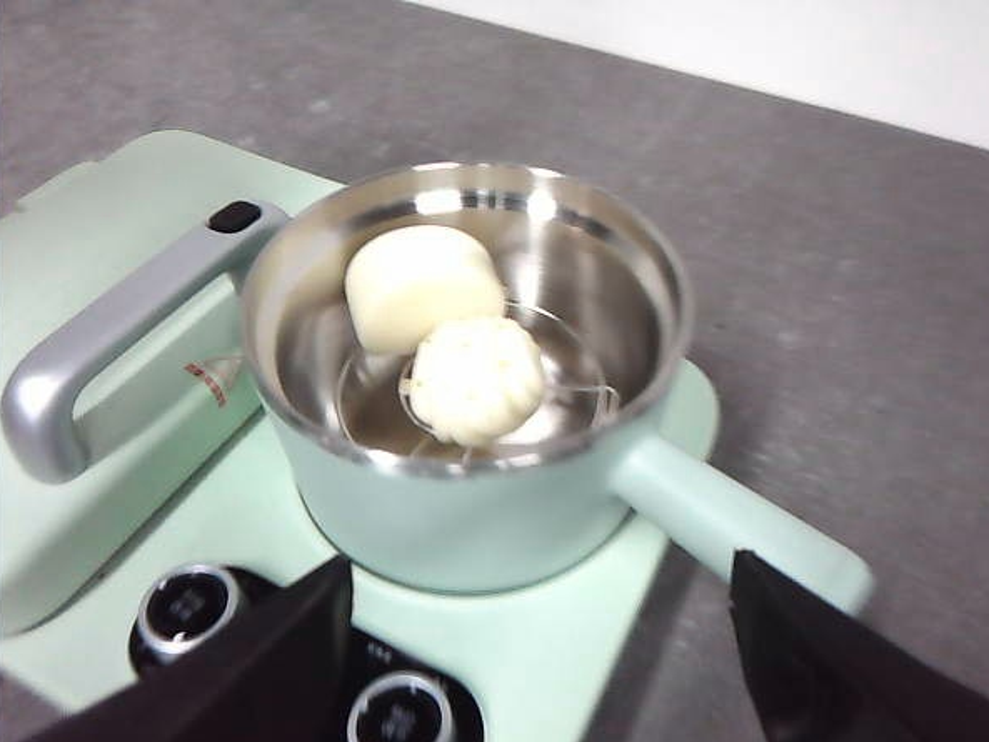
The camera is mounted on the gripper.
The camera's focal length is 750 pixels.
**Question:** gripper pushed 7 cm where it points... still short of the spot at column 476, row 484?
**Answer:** Yes.

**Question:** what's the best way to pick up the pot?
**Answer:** grip its side handle

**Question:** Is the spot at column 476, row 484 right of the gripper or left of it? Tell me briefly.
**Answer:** Left!

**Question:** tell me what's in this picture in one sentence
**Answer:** a mint green pot with two pale bun-like items inside sits on a matching green appliance with black knobs, on a grey surface.

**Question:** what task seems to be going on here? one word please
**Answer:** cooking

